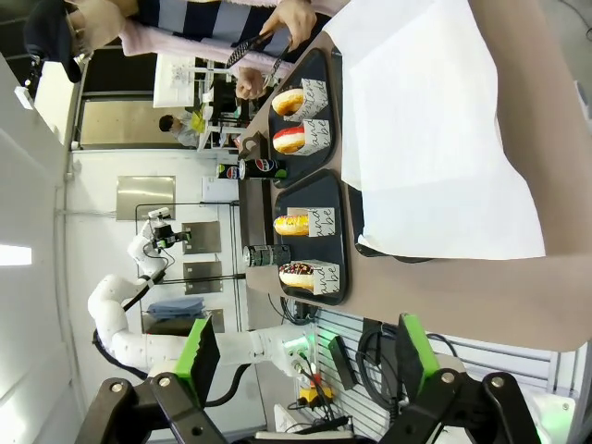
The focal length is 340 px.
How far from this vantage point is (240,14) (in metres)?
0.658

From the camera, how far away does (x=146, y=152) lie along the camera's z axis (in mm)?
3637

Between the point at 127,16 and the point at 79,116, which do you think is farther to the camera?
the point at 79,116

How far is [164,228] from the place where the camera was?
1.177m

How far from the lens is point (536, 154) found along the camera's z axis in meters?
0.264

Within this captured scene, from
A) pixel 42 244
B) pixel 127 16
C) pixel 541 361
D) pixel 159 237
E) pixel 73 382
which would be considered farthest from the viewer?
pixel 73 382

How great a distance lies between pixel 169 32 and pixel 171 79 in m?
1.926

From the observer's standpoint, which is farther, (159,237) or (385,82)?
(159,237)

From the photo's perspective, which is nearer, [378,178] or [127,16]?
[378,178]

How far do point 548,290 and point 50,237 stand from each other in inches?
144.42

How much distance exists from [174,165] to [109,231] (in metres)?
1.104

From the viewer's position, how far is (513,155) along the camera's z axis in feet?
0.949

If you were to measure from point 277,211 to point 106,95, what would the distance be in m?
3.755

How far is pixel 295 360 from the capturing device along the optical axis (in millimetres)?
1059

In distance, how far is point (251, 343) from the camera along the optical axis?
1.063 meters

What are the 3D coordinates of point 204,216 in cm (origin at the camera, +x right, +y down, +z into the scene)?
(-110.3, -14.1, 392.3)

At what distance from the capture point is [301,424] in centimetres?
101.9

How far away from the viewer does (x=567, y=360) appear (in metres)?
0.320

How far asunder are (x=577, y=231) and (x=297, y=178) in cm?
62.4

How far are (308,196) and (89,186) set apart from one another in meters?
3.615

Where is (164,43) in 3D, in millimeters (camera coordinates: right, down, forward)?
(-328, -459, 696)

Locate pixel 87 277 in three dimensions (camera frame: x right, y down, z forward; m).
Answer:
(-2.424, 0.571, 3.331)

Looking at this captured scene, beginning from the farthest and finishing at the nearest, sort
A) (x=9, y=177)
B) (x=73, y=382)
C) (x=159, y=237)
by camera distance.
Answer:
1. (x=73, y=382)
2. (x=9, y=177)
3. (x=159, y=237)
